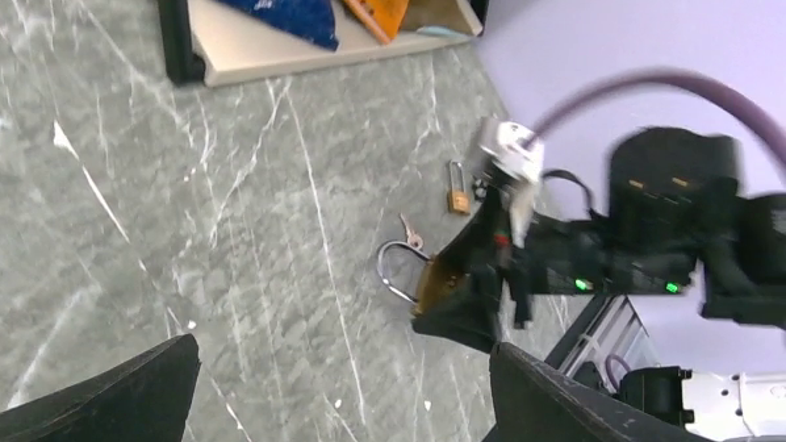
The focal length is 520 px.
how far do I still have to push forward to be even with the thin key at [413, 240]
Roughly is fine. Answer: Roughly 32 centimetres.
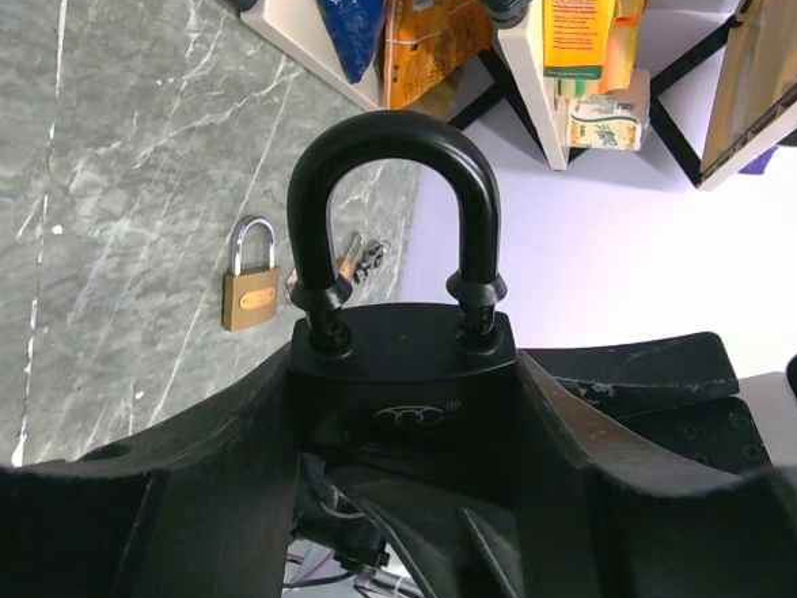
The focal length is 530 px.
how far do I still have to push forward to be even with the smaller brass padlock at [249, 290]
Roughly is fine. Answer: Roughly 22 centimetres.
